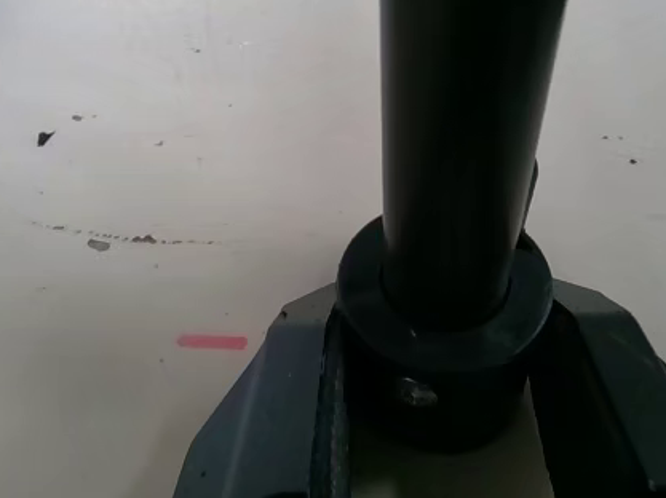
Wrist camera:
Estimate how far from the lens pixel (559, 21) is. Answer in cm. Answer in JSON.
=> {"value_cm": 5.4}
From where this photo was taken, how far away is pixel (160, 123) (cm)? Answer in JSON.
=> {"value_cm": 13.9}
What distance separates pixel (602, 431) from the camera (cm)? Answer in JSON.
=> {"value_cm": 6.3}
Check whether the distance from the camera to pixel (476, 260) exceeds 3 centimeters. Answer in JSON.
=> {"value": true}
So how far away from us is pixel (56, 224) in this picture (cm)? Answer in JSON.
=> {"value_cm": 12.1}
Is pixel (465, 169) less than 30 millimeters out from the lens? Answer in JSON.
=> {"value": false}
